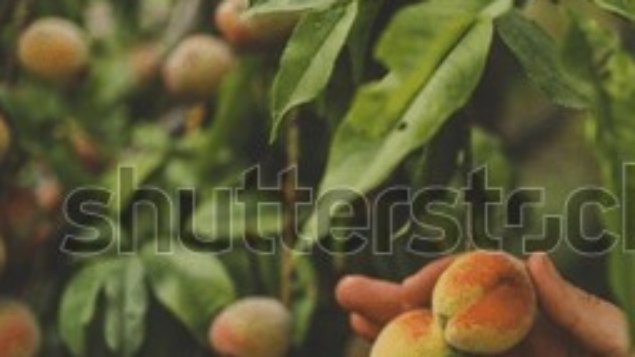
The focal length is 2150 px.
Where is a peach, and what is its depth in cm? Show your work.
Position in the image: (483, 303)
Opposite edges: (468, 350), (501, 253)
Size in the image = √((501 - 468)² + (350 - 253)²) = 102 px
True size ≈ 5.2 cm
Distance = focal length × true size / size in the image = 2150 × 5.2 / 102 = 109.6 cm
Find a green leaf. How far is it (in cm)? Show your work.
Position in the image: (628, 171)
Opposite edges: (611, 33), (633, 343)
Size in the image = √((633 - 611)² + (343 - 33)²) = 311 px
True size ≈ 12.6 cm
Distance = focal length × true size / size in the image = 2150 × 12.6 / 311 = 87.1 cm
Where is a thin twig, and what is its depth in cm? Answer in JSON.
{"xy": [286, 290], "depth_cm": 141.1}
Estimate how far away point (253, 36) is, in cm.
144.7
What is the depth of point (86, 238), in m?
1.483
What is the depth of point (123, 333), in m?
1.384
